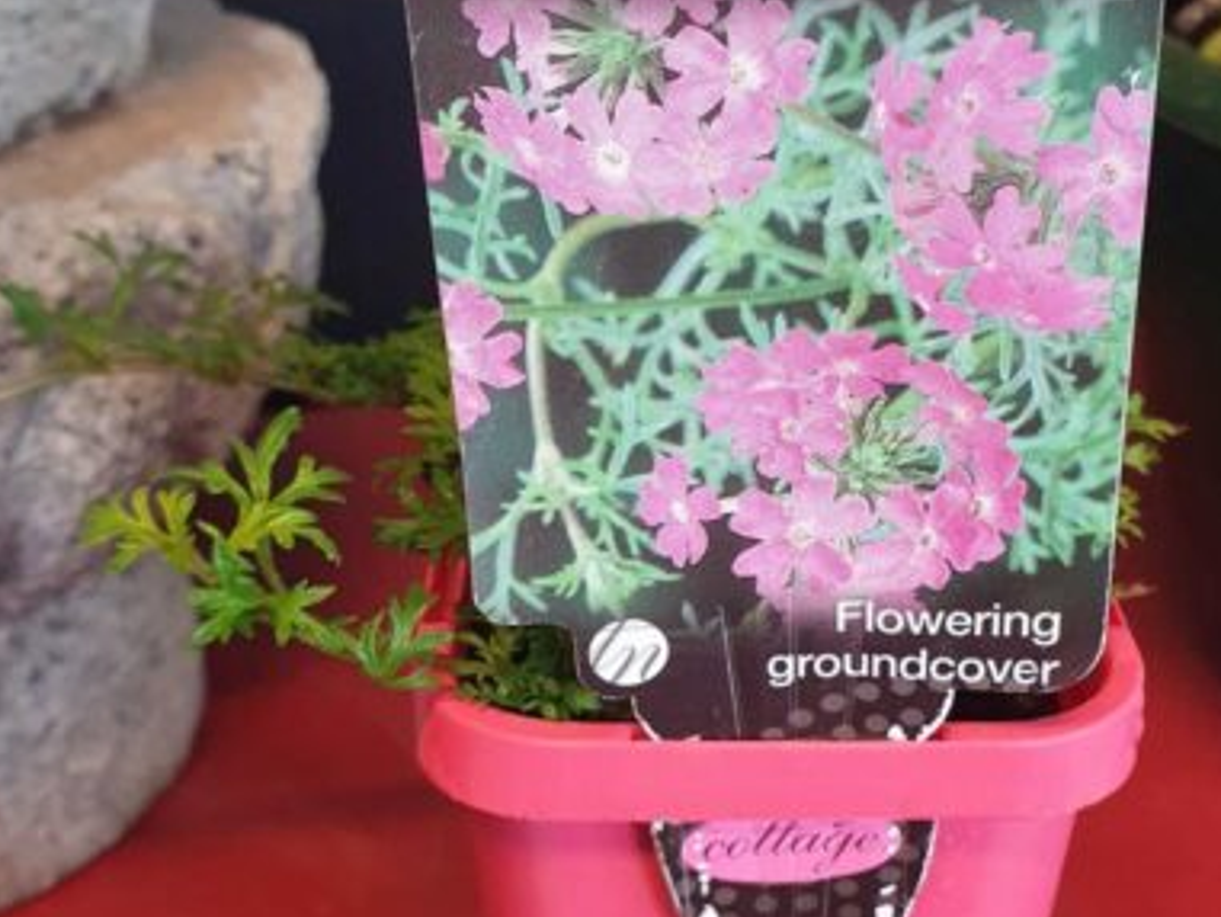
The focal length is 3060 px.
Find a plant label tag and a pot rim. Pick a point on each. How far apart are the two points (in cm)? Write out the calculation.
Plant label tag: at (780, 203), depth ≈ 29.0 cm
Pot rim: at (789, 771), depth ≈ 30.4 cm
Difference across the image ≈ 5.5 cm
Depth difference = 30.4 - 29.0 = 1.4 cm
Total distance = √(difference across the image² + depth difference²) = √(5.5² + 1.4²) = 5.7 cm
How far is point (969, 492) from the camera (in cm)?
30.2
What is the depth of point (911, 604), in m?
0.306
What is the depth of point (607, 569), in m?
0.303
